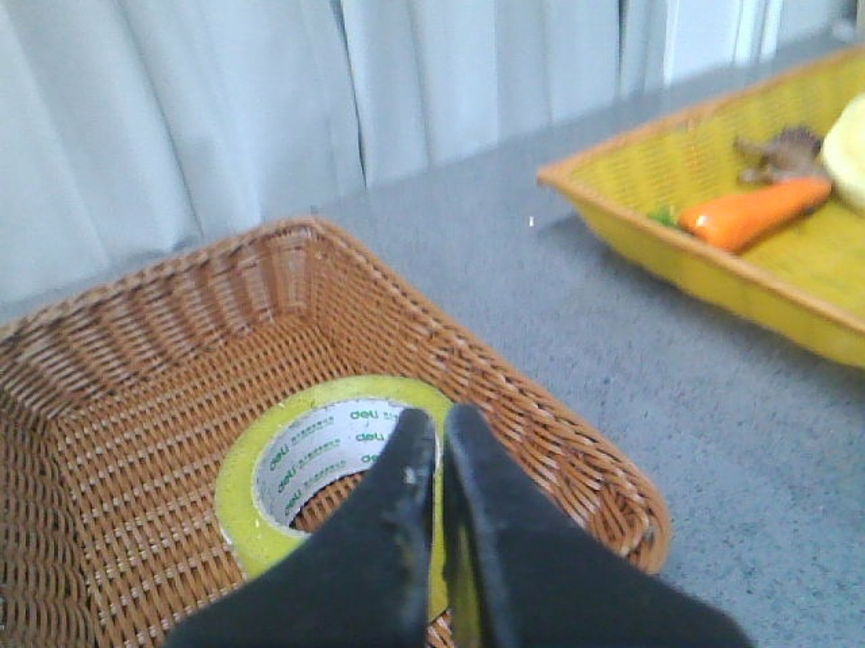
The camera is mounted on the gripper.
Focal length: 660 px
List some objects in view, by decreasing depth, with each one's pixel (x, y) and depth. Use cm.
1. white curtain: [130, 130]; 53.1 cm
2. orange carrot: [733, 222]; 45.3 cm
3. yellow tray: [804, 282]; 44.7 cm
4. brown wicker basket: [122, 402]; 40.8 cm

